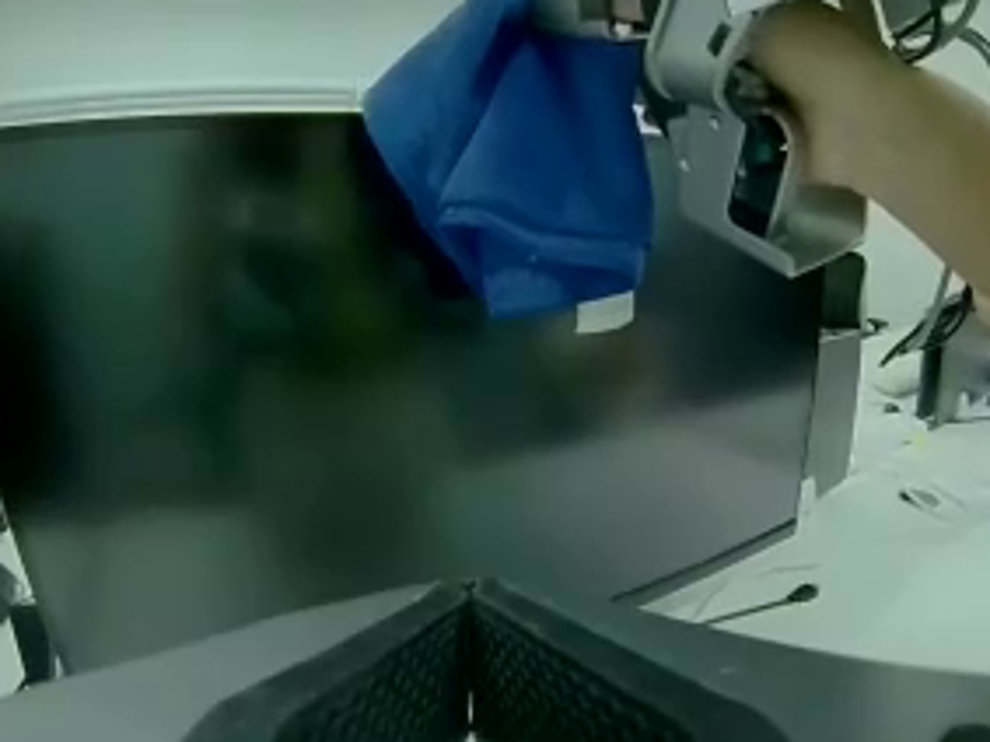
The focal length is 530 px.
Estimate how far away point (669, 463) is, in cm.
37.1
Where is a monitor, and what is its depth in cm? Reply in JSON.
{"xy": [225, 390], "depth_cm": 25.0}
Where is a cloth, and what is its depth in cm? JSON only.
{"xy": [519, 159], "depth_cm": 24.0}
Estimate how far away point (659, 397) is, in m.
0.356
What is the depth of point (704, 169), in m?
0.195
